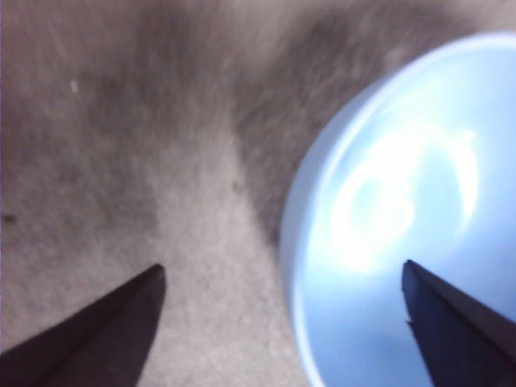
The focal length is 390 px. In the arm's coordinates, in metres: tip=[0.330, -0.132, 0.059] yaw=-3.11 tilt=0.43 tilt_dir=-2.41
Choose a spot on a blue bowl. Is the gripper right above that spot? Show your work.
Blue bowl: pixel (432, 171)
Where the gripper would land: (288, 273)
Gap right in the picture ≈ 0.075 m
Gap up in the picture ≈ 0.028 m
Picture right, in the arm's axes = (cos(yaw), sin(yaw)) = (cos(-3.11), sin(-3.11)) = (-1.000, -0.032)
Picture up, in the arm's axes = (-sin(yaw), cos(yaw)) = (0.032, -1.000)
Move = gap right × picture right + gap up × picture up = 0.075 × (-1.000, -0.032) + 0.028 × (0.032, -1.000) = (-0.074, -0.030) m
New position = tip + move = (0.330, -0.132) + (-0.074, -0.030) = (0.256, -0.162) m
Distance to move = √((-0.074)² + (-0.030)²) = 0.080 m
Lined up (within 0.02 m)? 0.080 ≥ 0.02, so no
